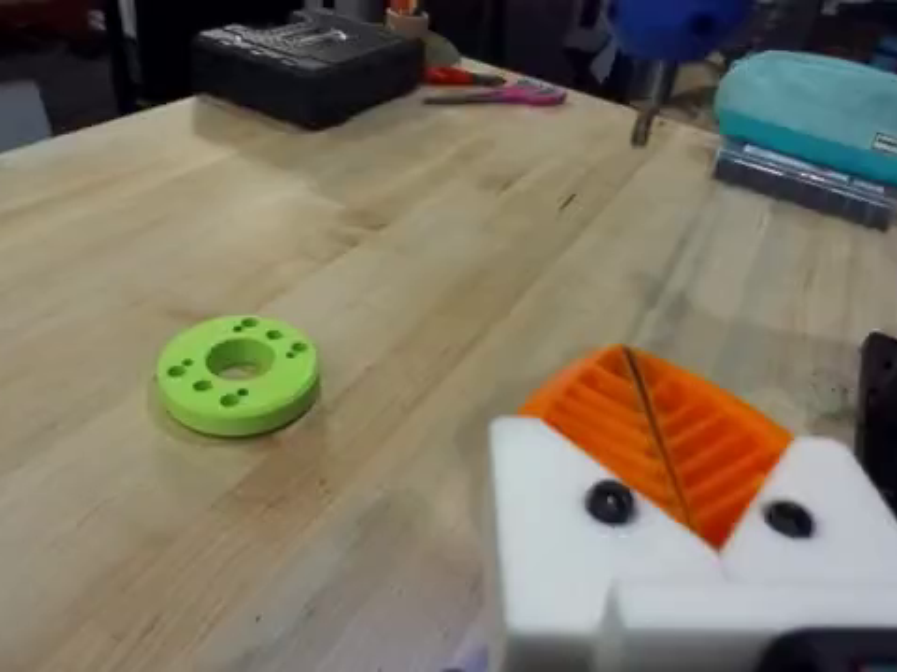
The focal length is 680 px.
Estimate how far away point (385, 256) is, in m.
0.54
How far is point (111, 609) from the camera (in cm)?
28.4
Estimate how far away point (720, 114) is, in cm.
76.0
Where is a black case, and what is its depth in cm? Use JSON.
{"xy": [309, 71], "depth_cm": 67.4}
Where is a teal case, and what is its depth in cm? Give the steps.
Position in the image: (828, 111)
Edges: (820, 163), (850, 63)
Size in pixels = sqrt((850 - 820)**2 + (163 - 63)**2) = 104 px
Actual size ~ 11.8 cm
Distance = focal length * actual size / size in pixels = 680 * 11.8 / 104 = 77.2 cm
